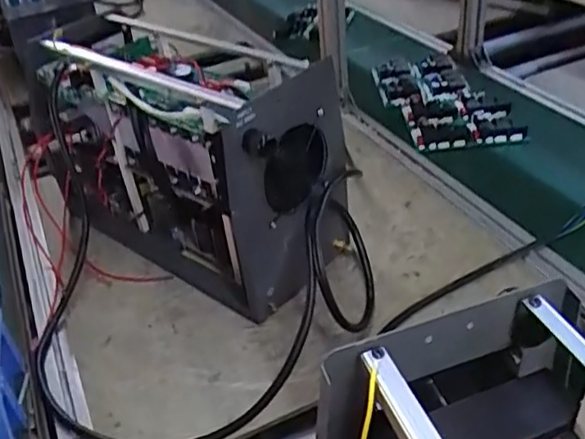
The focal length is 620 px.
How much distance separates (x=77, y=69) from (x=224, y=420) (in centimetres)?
49.6

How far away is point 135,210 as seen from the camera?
3.105 feet

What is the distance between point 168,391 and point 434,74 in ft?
2.831

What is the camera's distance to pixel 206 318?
819 mm

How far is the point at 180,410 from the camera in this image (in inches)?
27.89

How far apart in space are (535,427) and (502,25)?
1458 mm

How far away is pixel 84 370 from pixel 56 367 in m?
0.040

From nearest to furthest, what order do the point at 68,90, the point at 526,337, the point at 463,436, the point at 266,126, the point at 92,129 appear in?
the point at 463,436 < the point at 526,337 < the point at 266,126 < the point at 68,90 < the point at 92,129

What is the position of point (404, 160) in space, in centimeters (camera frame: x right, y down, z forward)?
(19.3, -10.2, 106.7)

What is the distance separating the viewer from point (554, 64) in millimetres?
1326

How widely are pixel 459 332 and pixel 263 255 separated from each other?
1.261 feet

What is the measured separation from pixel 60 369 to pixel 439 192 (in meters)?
0.620

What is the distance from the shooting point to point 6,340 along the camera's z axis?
0.735 metres

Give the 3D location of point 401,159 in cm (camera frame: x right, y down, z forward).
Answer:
(18.9, -10.4, 106.8)

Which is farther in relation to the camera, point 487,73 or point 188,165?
point 487,73

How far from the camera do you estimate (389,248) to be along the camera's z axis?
0.890 m

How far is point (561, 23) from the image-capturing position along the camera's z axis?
1.540 m

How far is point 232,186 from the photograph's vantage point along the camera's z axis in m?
0.695

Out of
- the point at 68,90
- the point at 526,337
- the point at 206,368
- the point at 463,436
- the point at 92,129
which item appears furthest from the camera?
the point at 92,129

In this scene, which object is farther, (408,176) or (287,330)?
(408,176)

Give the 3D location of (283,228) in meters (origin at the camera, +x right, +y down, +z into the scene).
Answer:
(-0.011, 0.011, 0.771)

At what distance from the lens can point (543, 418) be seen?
0.385m

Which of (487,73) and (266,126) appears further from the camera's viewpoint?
(487,73)
